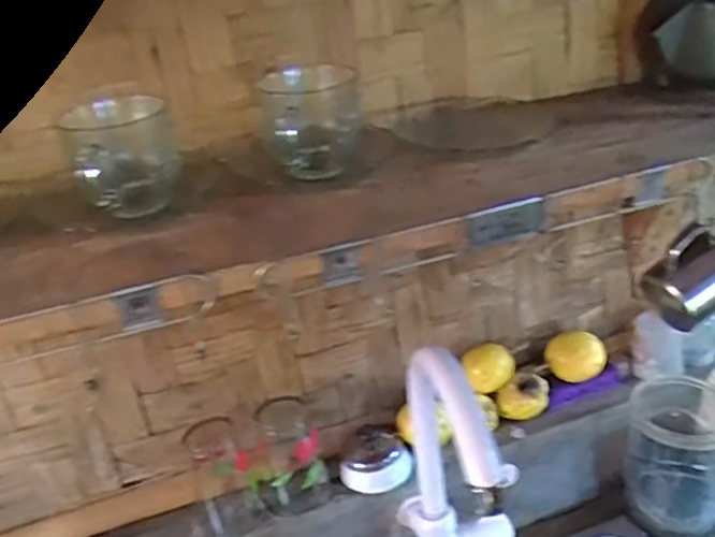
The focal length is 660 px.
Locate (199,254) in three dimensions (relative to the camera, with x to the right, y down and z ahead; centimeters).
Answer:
(-10.5, -1.0, 43.5)

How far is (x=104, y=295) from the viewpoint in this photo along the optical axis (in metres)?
0.40

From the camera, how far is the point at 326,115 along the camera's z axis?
518 millimetres

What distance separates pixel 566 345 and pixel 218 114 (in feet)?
1.42

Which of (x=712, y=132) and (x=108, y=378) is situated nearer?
(x=712, y=132)

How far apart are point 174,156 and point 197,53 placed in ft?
0.37

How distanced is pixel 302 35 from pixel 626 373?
0.51 meters

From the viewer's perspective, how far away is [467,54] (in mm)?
647

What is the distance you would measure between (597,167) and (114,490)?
544 mm

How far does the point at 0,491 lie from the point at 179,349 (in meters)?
0.21

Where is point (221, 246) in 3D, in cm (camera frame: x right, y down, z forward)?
(-9.1, -1.5, 44.2)

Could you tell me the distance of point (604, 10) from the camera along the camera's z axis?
655 mm

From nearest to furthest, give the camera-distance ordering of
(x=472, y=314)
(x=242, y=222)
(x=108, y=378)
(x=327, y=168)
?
(x=242, y=222) < (x=327, y=168) < (x=108, y=378) < (x=472, y=314)

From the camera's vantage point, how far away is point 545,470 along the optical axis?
0.70 metres

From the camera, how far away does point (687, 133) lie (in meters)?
0.54

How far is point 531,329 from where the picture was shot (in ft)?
2.47

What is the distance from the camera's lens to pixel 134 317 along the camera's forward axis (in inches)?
16.40

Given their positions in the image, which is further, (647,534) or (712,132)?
(647,534)

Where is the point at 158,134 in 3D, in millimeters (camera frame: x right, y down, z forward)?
(-153, -102, 504)

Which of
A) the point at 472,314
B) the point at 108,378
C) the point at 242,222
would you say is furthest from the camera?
the point at 472,314

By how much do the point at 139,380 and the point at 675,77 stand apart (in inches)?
23.50

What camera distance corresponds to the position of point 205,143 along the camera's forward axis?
0.56 m

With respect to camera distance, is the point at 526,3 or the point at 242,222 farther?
the point at 526,3
